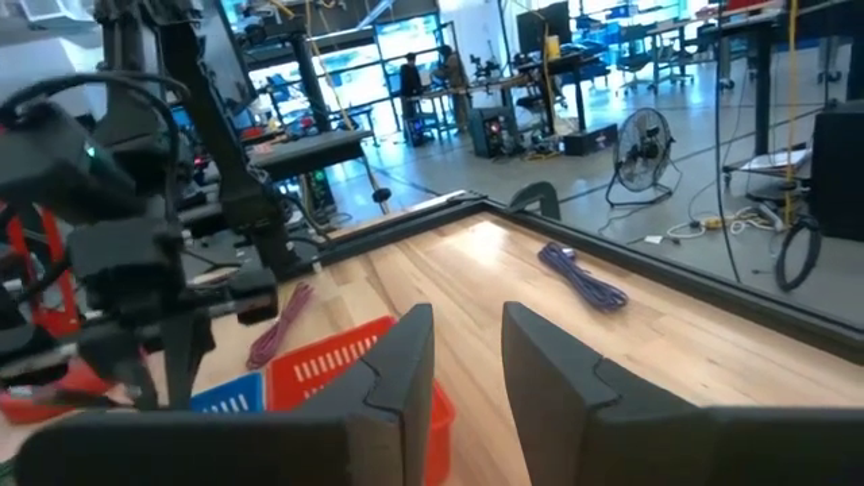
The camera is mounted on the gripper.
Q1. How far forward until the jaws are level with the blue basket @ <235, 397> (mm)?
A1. 185 millimetres

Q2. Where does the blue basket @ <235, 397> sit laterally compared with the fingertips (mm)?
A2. 164 millimetres left

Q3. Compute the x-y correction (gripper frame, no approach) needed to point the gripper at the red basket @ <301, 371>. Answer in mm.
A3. 119 millimetres left, 175 millimetres down

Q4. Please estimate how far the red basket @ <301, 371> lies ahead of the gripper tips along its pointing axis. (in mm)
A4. 215 millimetres

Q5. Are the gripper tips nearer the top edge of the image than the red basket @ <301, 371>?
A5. yes

